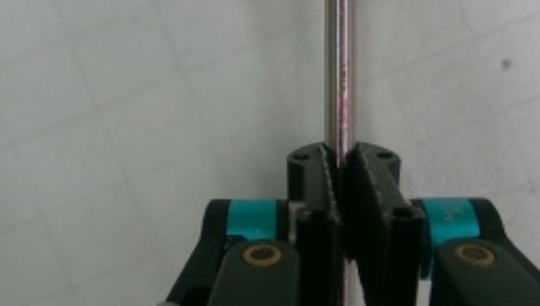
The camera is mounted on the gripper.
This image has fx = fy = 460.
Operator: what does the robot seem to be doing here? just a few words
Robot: gripping a thin metal rod
Operator: What depth does the camera see the steel shaft at (335,40) at?
Robot: ~96 millimetres.
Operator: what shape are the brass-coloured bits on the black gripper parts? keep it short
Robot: round, like rings
Operator: The spot at pixel (495,292) from the spot at pixel (7,235), distance?
Robot: ~114 millimetres.
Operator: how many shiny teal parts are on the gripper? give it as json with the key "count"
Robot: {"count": 2}
